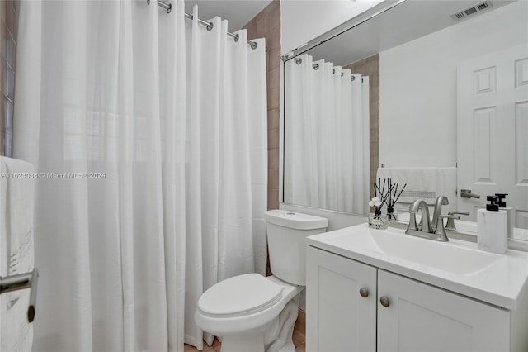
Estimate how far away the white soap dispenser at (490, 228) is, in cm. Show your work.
Edges: (491, 195), (493, 252)
Physical size: about 19.4 cm
Size in the image = sqrt((493 - 491)^2 + (252 - 195)^2) = 57 px
Focal length: about 250 px
Depth = focal length * physical size / size in the image = 250 * 19.4 / 57 = 85.1 cm
